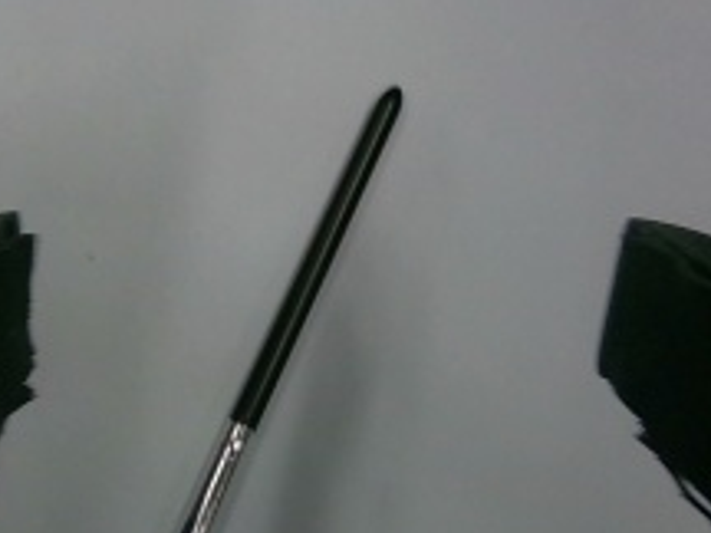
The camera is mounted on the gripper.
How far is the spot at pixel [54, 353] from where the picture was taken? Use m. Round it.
0.18 meters
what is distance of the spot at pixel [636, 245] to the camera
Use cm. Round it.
9 centimeters
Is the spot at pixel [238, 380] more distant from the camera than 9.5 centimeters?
yep
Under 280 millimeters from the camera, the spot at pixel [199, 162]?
yep
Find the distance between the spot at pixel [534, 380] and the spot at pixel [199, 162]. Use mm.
107 millimeters
